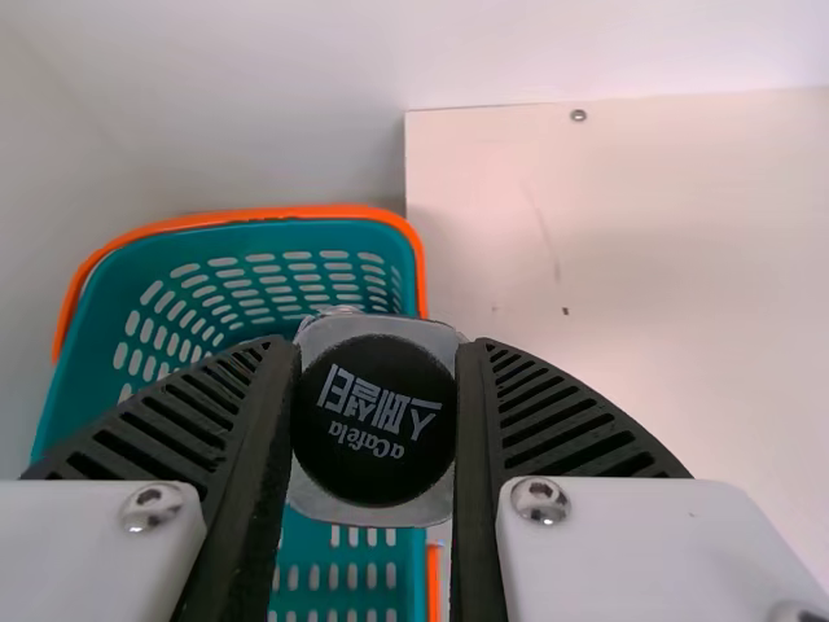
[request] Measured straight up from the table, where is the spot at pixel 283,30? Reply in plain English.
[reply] It's 4.0 in up.
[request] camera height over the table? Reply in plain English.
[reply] The camera is at 15.3 in.
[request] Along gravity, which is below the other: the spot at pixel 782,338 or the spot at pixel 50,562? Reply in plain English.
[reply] It's the spot at pixel 782,338.
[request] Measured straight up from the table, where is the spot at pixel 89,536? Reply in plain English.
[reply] Its height is 12.8 in.
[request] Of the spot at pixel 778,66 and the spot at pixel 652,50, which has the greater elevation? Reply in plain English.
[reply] It's the spot at pixel 652,50.
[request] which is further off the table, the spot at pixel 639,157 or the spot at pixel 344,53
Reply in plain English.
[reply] The spot at pixel 344,53 is higher.
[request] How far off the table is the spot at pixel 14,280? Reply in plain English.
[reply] It's 0.8 in up.
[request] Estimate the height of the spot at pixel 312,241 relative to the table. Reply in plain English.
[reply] Its height is 0.7 in.
